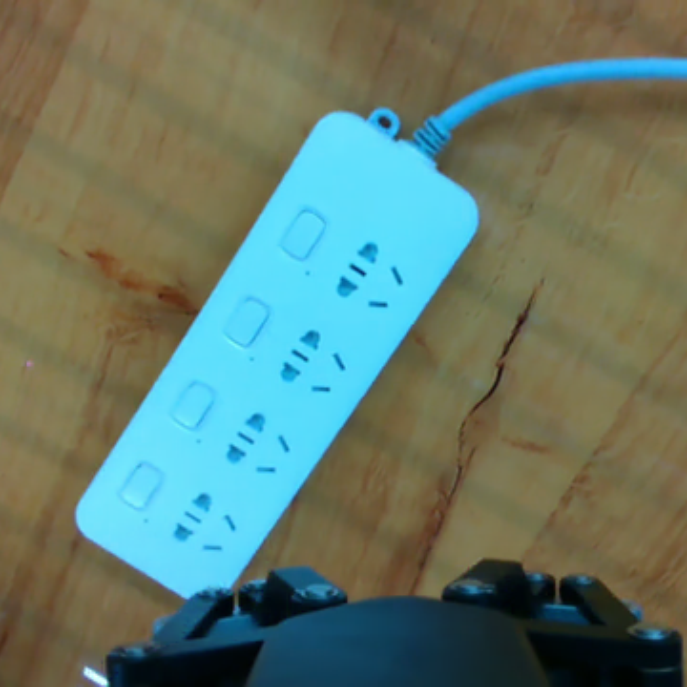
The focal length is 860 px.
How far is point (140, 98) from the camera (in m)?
0.361
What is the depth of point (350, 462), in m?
0.391
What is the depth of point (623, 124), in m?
0.359
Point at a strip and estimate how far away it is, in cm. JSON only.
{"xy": [281, 353], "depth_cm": 35.3}
